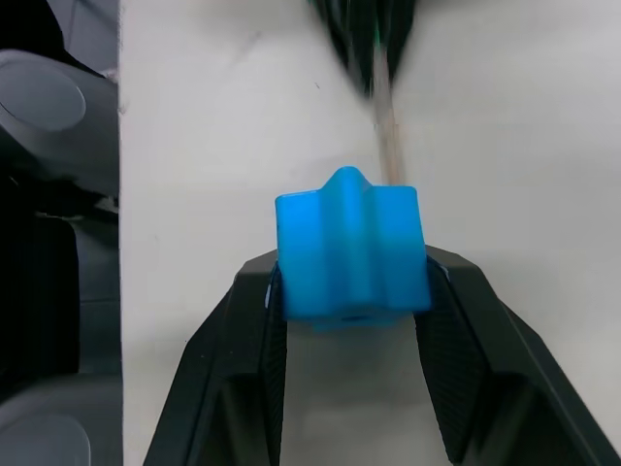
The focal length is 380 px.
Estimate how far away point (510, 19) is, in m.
0.126
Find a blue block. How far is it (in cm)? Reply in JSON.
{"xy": [352, 256], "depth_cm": 7.3}
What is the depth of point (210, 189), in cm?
11.3
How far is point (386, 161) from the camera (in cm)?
11.2
